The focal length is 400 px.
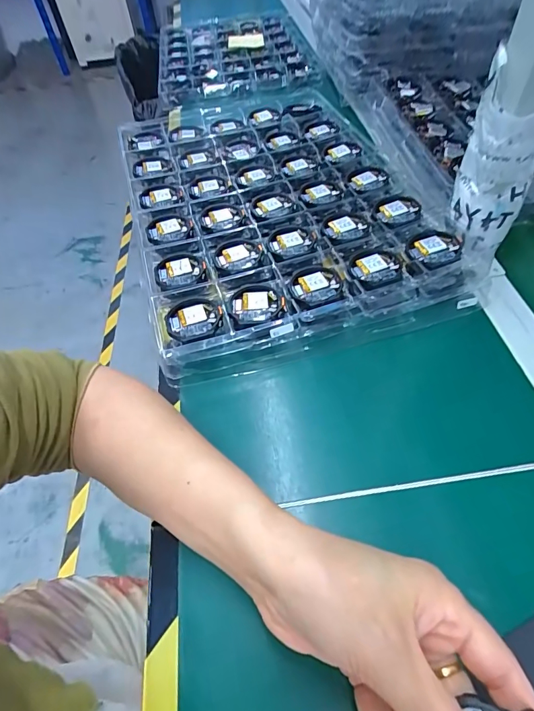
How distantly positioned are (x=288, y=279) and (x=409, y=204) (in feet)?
0.530

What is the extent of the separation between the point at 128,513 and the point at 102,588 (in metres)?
0.670

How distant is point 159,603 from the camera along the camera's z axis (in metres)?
0.240

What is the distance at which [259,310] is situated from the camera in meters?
0.345

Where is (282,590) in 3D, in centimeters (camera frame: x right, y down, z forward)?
(0.7, 10.2, 17.1)

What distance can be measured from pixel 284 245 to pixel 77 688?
40.1cm

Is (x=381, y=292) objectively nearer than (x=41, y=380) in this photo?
No

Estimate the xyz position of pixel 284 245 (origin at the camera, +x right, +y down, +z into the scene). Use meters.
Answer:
(0.017, -0.111, 0.402)

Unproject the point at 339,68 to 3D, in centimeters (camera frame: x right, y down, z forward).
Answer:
(12.0, -47.7, 65.7)

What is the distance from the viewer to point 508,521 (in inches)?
10.06

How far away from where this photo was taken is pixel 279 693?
0.214m

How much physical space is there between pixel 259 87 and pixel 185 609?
0.832 m

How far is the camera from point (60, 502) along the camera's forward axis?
3.474 feet

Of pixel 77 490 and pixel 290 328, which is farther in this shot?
pixel 77 490

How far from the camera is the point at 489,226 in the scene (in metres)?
0.368

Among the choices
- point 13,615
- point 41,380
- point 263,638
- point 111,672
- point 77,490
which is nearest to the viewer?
point 263,638

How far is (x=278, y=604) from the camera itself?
0.177 m

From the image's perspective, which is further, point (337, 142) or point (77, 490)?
point (77, 490)

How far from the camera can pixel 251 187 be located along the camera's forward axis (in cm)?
47.3

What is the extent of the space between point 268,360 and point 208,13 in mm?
1141

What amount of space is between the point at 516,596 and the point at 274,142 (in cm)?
54.4

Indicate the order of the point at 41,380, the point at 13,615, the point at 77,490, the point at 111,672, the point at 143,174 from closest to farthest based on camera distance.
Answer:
the point at 41,380 → the point at 111,672 → the point at 13,615 → the point at 143,174 → the point at 77,490

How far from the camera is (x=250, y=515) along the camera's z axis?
0.635 feet
